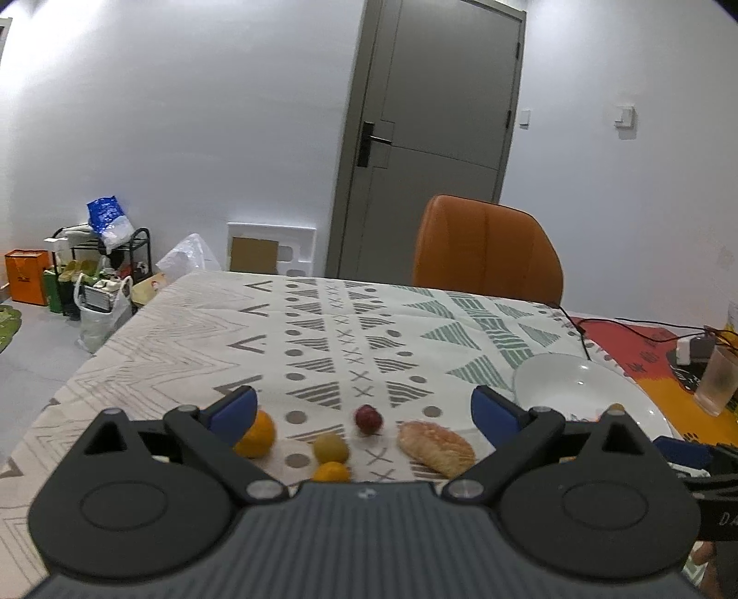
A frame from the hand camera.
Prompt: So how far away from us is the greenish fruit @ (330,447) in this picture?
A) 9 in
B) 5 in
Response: A)

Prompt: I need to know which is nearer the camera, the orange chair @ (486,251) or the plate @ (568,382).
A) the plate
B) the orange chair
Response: A)

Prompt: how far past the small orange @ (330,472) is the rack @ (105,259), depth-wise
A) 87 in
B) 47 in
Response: B)

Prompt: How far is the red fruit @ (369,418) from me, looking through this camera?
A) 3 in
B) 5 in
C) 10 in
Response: C)

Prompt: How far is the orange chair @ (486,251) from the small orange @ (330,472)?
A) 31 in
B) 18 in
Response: A)

